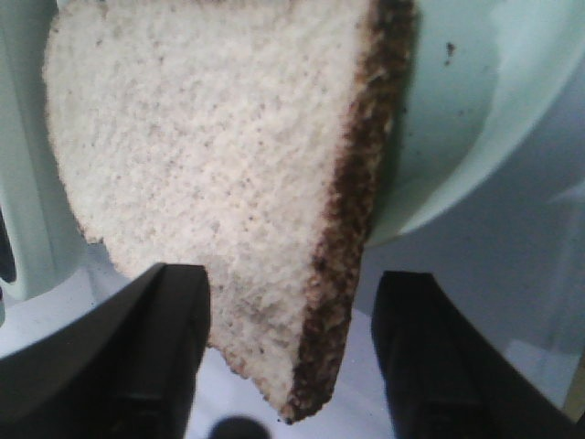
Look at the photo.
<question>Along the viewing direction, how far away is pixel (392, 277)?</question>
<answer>4.3 in.</answer>
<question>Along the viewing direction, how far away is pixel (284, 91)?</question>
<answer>4.3 in.</answer>
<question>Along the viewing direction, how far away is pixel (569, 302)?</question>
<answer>4.3 in.</answer>
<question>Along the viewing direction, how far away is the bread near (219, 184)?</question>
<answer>5.1 in.</answer>
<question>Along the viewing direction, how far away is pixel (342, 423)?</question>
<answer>7.0 in.</answer>
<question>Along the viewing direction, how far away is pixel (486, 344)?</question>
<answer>3.3 in.</answer>
